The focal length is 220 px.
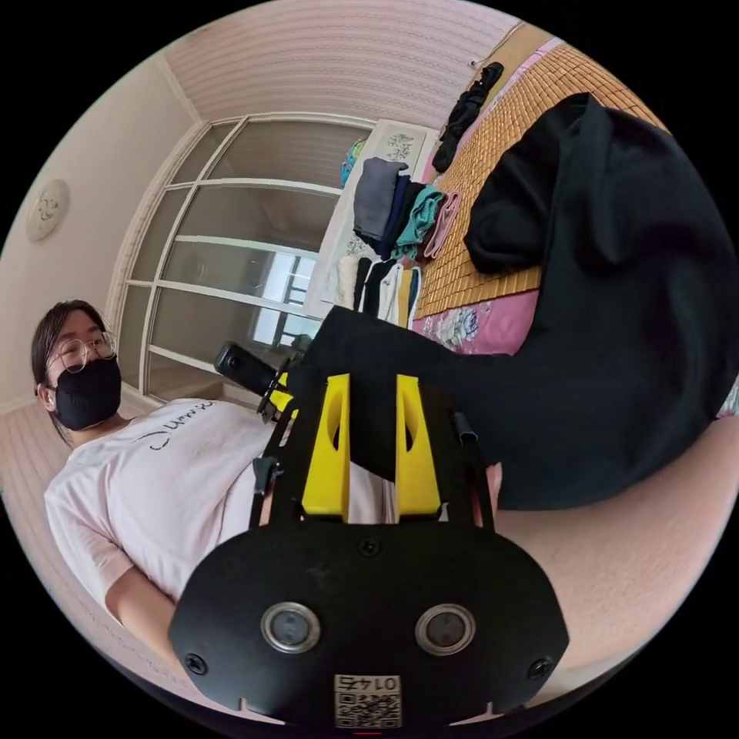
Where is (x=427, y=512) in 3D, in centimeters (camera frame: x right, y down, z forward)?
(1.8, 4.1, 5.7)

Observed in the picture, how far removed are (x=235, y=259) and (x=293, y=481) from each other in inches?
63.21

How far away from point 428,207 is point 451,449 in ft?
2.16

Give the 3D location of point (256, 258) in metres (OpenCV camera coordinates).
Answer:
(-0.704, -0.760, 1.165)

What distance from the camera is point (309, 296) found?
1.16m

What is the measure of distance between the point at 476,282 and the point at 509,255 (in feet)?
0.42

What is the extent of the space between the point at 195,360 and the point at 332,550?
64.74 inches

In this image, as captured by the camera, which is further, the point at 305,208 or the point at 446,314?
the point at 305,208

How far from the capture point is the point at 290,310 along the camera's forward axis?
1214 mm

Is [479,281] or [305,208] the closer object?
[479,281]

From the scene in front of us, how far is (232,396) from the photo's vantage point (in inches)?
92.15

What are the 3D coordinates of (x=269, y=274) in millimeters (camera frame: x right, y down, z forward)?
(-607, -643, 1196)

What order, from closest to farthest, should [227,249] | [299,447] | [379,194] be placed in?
[299,447] → [379,194] → [227,249]

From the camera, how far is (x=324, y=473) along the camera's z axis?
0.223ft

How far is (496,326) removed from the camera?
0.916ft

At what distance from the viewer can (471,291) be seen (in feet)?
1.20

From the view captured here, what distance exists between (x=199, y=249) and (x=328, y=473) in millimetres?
1847

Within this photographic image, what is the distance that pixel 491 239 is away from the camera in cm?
23.2

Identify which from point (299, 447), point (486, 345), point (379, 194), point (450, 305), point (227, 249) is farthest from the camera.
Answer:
point (227, 249)

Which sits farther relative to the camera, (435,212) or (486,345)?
(435,212)

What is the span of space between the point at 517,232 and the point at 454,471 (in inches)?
11.56

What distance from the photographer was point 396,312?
0.70 metres

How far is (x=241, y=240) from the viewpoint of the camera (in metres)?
1.14
